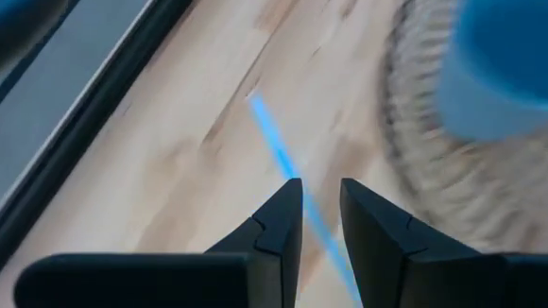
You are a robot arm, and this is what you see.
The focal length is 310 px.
Wrist camera view: which way, up or down, to aim the gripper at the light-blue cup?
A: up
B: down
Answer: A
Is the light-blue cup leftward or rightward of the gripper?
A: right
B: left
Answer: A
How much reach is still needed along the approach axis to get level with the light-blue cup?
A: 4.3 centimetres
B: 6.5 centimetres
C: 9.9 centimetres
Answer: B
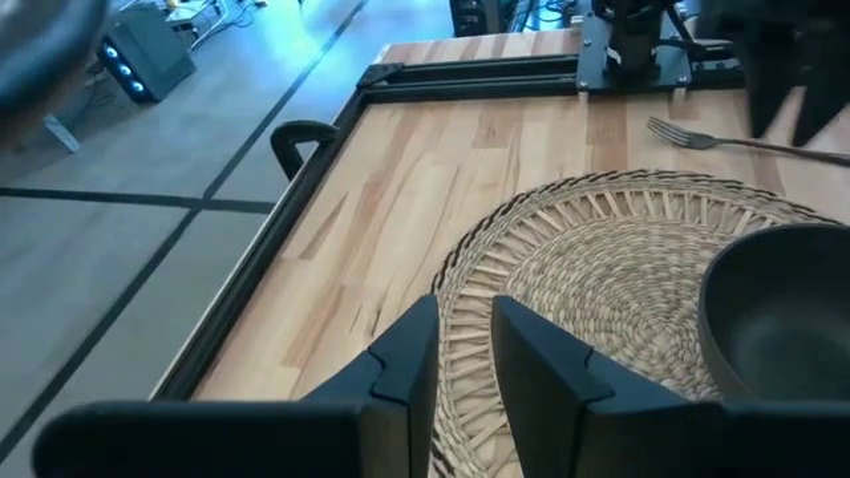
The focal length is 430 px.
Is the placemat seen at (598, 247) leftward or rightward of the gripper?
A: right
B: left
Answer: A
How much reach is still needed along the approach axis to get level with the placemat?
A: 26.7 centimetres
B: 48.9 centimetres
Answer: A
